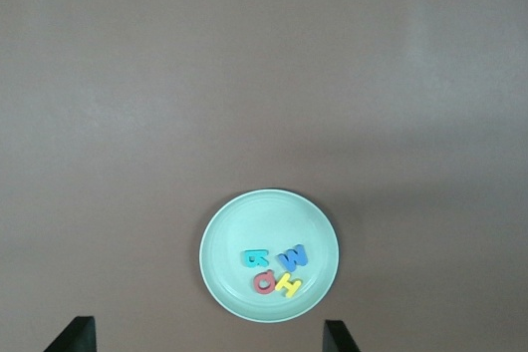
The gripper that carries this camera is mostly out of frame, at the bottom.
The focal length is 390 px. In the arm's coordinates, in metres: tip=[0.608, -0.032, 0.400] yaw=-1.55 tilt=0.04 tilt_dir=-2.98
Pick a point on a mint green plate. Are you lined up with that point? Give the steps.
Mint green plate: at (269, 219)
Going straight down, the gripper lands at: (225, 203)
Offset right in the image ≈ 0.063 m
Offset up in the image ≈ -0.029 m
Image right, in the arm's axes = (cos(yaw), sin(yaw)) = (cos(-1.55), sin(-1.55)) = (0.021, -1.000)
Image up, in the arm's axes = (-sin(yaw), cos(yaw)) = (1.000, 0.021)
Move = offset right × image right + offset up × image up = 0.063 × (0.021, -1.000) + (-0.029) × (1.000, 0.021) = (-0.028, -0.064) m
New position = tip + move = (0.608, -0.032) + (-0.028, -0.064) = (0.580, -0.096) m
Distance to move = √((-0.028)² + (-0.064)²) = 0.070 m
Lined up (within 0.02 m)? 0.070 ≥ 0.02, so no
